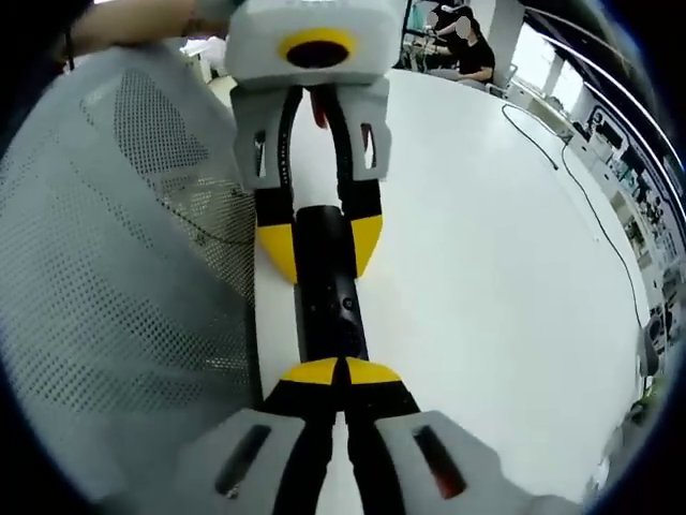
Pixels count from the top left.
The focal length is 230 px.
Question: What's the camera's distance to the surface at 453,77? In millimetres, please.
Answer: 1315 mm.

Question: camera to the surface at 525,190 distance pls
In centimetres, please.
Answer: 24.5 cm.

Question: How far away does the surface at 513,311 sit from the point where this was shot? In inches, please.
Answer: 6.1 in.

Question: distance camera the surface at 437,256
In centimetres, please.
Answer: 17.9 cm.

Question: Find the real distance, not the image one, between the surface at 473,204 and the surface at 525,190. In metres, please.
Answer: 0.143 m.

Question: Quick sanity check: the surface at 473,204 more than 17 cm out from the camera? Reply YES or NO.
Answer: YES.

